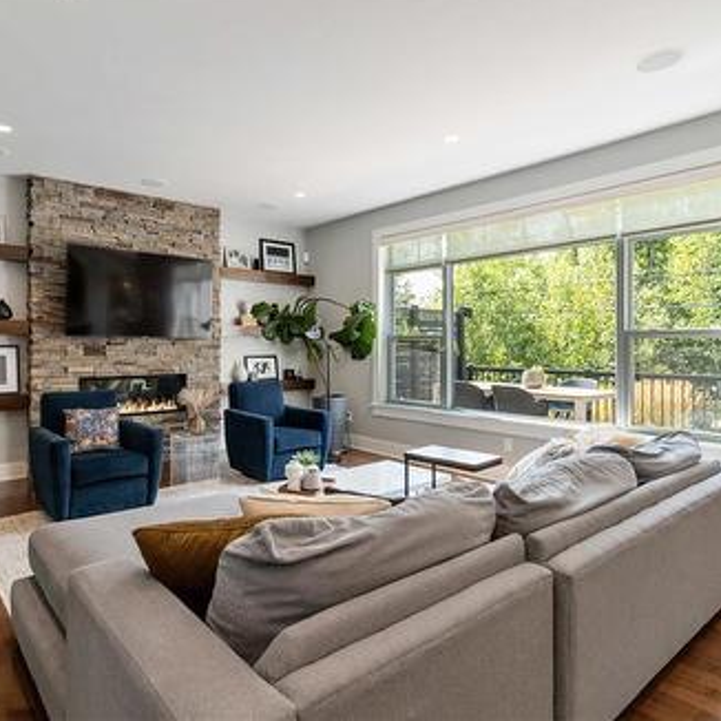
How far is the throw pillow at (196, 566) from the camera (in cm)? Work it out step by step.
Edge pixels: (134, 529), (250, 529)
True span ≈ 28.0 cm
Apparent span = 250 - 134 = 116 px
Focal length ≈ 540 px
Depth = focal length * true span / apparent span = 540 * 28.0 / 116 = 130.3 cm
